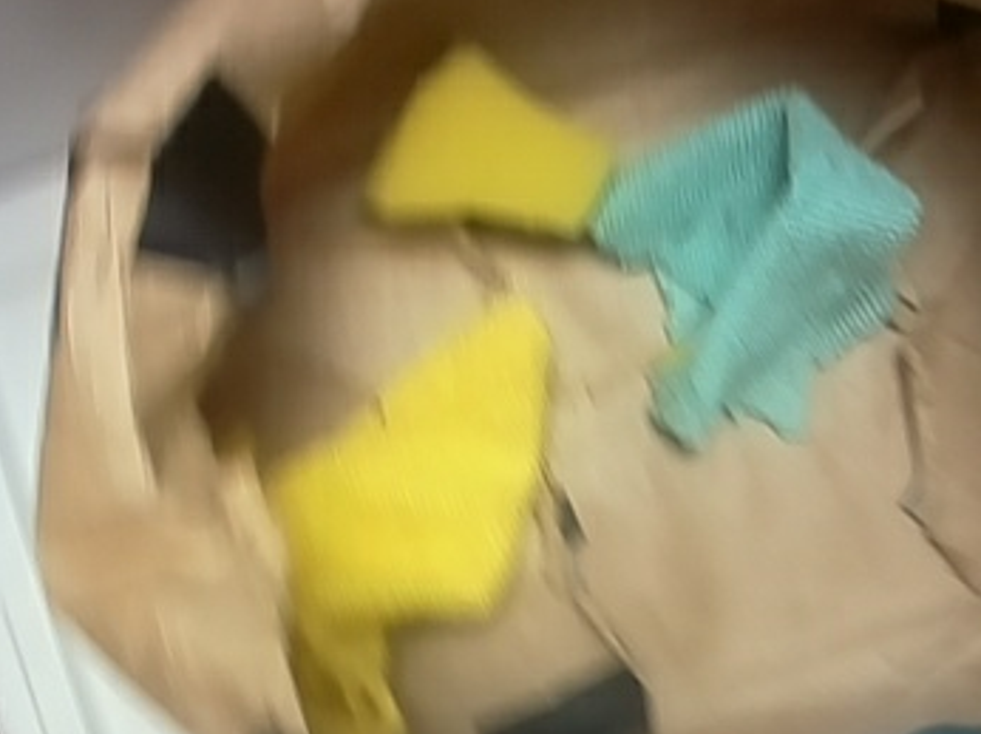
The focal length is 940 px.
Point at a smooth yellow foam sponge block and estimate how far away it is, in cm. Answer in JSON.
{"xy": [474, 148], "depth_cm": 23.2}
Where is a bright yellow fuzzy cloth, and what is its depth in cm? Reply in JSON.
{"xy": [421, 486], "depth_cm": 24.0}
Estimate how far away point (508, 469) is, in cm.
24.0
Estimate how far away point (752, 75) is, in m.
0.24
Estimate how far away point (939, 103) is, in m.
0.25
